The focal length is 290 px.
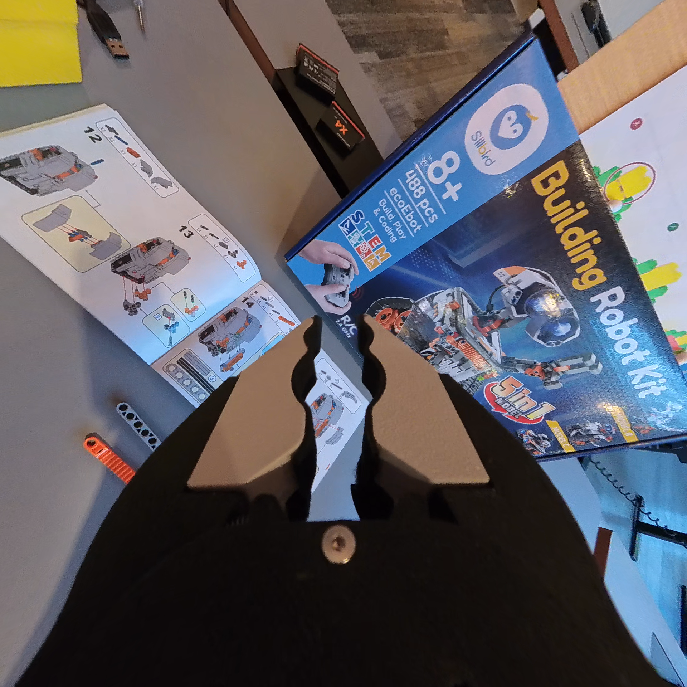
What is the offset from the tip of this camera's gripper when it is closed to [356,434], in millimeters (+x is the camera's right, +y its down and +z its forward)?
(16, 114, 167)

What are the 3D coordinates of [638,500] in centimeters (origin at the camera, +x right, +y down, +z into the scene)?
(257.7, 137.4, 251.8)

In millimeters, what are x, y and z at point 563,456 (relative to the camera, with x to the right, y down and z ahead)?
(218, 112, 287)

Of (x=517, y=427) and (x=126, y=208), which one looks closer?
(x=126, y=208)

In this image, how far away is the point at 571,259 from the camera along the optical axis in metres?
0.202

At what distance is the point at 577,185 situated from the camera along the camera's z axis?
0.181m

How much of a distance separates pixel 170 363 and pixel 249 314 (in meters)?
0.077

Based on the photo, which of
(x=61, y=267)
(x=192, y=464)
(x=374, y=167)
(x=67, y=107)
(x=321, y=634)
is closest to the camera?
(x=321, y=634)

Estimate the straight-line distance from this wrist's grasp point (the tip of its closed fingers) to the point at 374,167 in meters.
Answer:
0.345

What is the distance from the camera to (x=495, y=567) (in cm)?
4.7

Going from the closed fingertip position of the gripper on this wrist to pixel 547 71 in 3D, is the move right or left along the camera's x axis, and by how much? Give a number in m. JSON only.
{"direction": "right", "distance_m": 0.116}

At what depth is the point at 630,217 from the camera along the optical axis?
23.8 centimetres

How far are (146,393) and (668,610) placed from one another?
4549 millimetres

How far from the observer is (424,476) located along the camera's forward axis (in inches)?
2.55

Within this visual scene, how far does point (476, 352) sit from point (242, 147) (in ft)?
1.027

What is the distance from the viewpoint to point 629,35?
0.193m

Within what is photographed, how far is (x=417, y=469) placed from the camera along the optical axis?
0.066 m

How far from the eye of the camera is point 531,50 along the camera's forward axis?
6.30 inches

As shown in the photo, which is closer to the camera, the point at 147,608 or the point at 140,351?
the point at 147,608

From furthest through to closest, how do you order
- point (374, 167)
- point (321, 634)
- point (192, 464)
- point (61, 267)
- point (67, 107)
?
point (374, 167)
point (67, 107)
point (61, 267)
point (192, 464)
point (321, 634)

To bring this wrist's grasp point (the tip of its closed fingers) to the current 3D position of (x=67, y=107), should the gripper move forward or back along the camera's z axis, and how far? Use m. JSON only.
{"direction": "forward", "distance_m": 0.073}

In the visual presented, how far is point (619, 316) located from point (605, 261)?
4.5cm

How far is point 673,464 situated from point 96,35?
504.8 cm

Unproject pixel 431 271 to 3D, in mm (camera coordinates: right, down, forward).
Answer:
(73, -60, 238)

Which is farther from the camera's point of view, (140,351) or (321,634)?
(140,351)

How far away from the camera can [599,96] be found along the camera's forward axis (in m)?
0.212

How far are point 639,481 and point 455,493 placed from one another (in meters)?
3.926
